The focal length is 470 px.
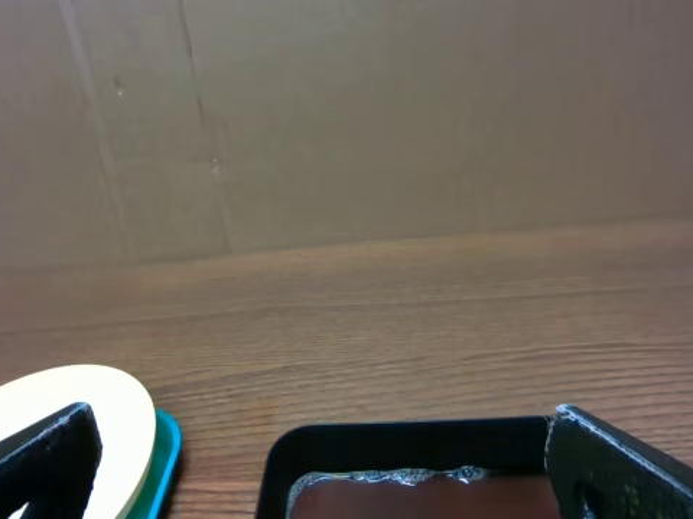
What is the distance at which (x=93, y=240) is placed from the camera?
65.1 centimetres

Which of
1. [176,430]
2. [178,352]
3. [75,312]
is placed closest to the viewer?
[176,430]

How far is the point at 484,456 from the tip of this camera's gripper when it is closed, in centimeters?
22.0

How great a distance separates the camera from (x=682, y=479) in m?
0.066

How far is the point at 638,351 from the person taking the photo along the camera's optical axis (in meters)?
0.386

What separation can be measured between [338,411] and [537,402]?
144 mm

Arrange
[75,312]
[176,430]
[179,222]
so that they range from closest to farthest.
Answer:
[176,430], [75,312], [179,222]

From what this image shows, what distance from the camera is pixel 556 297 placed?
469mm

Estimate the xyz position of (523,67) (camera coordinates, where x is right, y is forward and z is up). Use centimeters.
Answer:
(20.9, 56.4, 22.9)

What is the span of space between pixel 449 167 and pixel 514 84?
0.122 m

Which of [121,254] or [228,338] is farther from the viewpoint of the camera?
[121,254]

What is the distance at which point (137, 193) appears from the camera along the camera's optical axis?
62.4cm

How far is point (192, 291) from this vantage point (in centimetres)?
55.5

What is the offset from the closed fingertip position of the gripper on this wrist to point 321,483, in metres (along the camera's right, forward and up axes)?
(-0.010, 0.189, -0.102)

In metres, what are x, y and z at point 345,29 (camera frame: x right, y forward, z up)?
(-0.001, 0.545, 0.269)

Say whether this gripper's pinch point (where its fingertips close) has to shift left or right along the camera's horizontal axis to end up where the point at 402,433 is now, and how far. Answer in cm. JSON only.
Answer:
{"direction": "right", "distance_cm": 3.8}

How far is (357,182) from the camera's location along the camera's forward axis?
618 mm

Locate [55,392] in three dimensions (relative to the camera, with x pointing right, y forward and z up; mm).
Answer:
(-225, 347, -103)

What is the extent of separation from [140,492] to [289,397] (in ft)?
0.419

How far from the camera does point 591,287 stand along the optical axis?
0.480 metres

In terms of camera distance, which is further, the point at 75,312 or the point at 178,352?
the point at 75,312

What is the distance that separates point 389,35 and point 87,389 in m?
0.483

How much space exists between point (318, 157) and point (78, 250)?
1.230ft

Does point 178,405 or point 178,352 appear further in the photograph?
point 178,352

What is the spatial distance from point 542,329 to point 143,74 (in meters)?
0.533

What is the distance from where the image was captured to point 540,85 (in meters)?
0.572

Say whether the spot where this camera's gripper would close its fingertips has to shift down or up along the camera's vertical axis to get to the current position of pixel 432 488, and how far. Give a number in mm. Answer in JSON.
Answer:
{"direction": "down", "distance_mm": 100}
